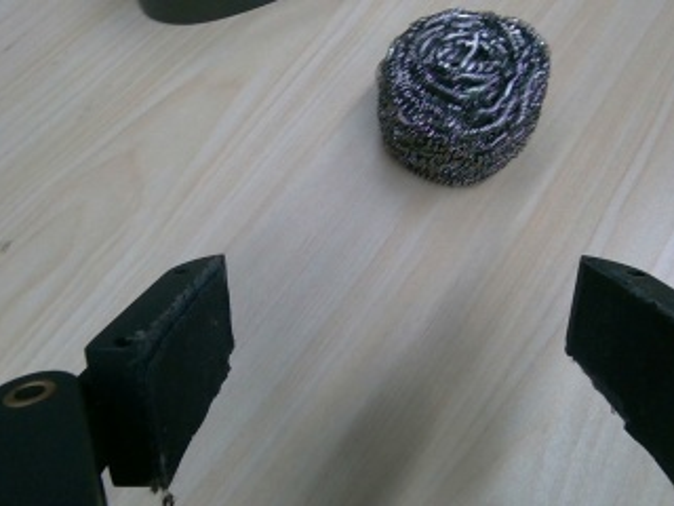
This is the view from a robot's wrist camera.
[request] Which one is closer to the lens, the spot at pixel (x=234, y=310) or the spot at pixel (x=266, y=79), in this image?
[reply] the spot at pixel (x=234, y=310)
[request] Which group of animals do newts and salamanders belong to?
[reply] Amphibians
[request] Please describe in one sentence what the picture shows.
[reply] The picture shows a coiled metal scourer resting on a pale wood-grain surface, with the two dark jaws of a gripper in the foreground and part of a dark object at the top edge.
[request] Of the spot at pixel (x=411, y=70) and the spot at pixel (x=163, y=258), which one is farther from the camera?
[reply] the spot at pixel (x=163, y=258)
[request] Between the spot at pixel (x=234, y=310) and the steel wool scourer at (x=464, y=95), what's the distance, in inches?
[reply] 4.1 inches
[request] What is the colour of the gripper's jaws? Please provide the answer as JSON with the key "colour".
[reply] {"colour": "black"}
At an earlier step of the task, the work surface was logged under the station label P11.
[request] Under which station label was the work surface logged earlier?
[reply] The work surface was logged under station label P11.
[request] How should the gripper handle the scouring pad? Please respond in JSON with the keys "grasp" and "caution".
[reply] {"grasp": "Close the jaws gently on opposite sides of the pad.", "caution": "Avoid squeezing hard, as the coiled strands may deform or snag."}
